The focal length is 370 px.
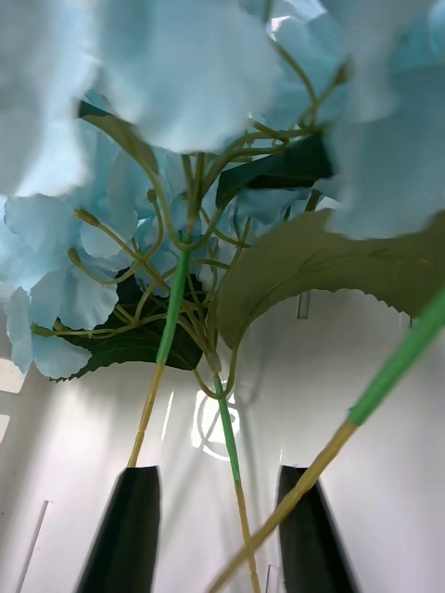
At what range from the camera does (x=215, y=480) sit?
0.522 feet

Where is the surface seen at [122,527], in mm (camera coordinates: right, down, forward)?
(-21, 51, 79)

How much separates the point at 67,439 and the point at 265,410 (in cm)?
10.2

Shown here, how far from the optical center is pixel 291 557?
0.265 feet

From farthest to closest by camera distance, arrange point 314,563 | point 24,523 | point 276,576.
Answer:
1. point 24,523
2. point 276,576
3. point 314,563

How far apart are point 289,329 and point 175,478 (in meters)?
0.09

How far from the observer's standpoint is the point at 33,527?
170mm

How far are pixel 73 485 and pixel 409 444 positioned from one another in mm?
153

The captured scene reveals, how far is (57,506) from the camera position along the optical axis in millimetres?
171

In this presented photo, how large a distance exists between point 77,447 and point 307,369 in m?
0.12

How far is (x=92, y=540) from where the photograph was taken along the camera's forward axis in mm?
162

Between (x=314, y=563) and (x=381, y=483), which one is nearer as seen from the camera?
(x=314, y=563)

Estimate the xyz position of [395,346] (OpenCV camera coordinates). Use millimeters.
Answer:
(79, 22, 163)

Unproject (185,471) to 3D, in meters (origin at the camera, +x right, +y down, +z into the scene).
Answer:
(-0.016, 0.079, 0.164)

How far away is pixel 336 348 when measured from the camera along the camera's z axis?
0.17m

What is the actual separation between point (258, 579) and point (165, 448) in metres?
0.06

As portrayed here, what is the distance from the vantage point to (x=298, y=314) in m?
0.18

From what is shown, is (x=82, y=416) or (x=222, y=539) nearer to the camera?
(x=222, y=539)

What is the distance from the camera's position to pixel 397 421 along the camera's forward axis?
152 millimetres

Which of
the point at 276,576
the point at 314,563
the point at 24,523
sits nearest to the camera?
the point at 314,563

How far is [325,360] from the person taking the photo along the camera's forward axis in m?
0.17

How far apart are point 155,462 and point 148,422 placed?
1.9 centimetres

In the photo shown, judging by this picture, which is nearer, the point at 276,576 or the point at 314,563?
the point at 314,563
